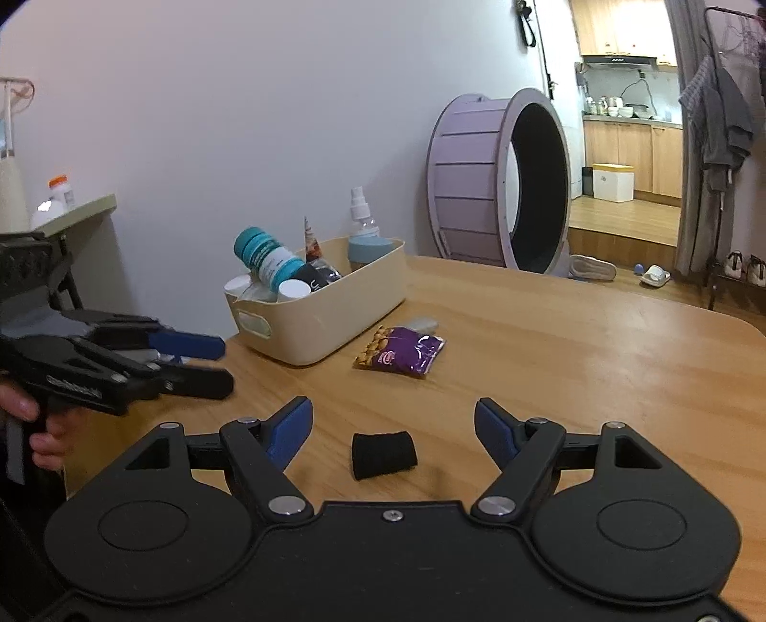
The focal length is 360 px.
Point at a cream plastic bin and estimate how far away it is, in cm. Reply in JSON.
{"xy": [301, 331], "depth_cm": 31.3}
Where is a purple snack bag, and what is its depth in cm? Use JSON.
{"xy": [400, 350], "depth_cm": 31.3}
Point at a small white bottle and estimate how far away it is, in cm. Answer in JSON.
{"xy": [365, 225], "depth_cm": 41.8}
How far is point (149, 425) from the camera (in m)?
0.272
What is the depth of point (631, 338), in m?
0.294
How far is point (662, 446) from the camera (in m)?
0.179
